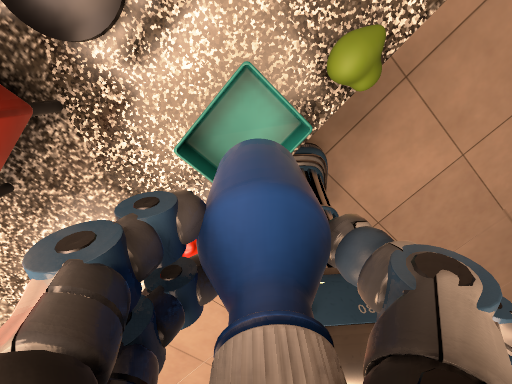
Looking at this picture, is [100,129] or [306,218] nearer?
[306,218]

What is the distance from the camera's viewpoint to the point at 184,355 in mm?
2040

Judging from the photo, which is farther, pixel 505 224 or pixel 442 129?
pixel 505 224

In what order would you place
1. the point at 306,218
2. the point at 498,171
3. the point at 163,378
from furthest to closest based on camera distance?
the point at 163,378, the point at 498,171, the point at 306,218

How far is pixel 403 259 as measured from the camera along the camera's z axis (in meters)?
0.08

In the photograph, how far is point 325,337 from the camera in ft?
0.19

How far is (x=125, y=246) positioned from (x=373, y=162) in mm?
1539

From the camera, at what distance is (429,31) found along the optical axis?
1168mm

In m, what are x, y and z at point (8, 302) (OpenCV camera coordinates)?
(-0.528, 0.236, 0.533)

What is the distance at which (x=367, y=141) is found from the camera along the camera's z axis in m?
1.37

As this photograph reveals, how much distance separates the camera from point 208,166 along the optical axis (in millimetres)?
406

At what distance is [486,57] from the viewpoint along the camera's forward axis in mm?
1226

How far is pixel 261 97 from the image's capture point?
0.39 meters

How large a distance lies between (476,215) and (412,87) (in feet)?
3.24

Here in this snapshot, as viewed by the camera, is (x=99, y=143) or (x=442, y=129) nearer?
(x=99, y=143)

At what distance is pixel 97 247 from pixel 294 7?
0.40 metres

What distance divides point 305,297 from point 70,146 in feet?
1.54

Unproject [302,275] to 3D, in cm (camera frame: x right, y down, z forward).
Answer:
(1.4, 2.5, 7.4)

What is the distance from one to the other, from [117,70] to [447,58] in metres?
1.50

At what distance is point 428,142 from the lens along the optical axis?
54.78 inches

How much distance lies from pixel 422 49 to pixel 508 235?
1425 mm

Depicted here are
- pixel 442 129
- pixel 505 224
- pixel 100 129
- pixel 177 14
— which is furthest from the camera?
pixel 505 224

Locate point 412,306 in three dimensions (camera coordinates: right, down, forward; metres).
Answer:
(0.039, 0.028, 0.062)
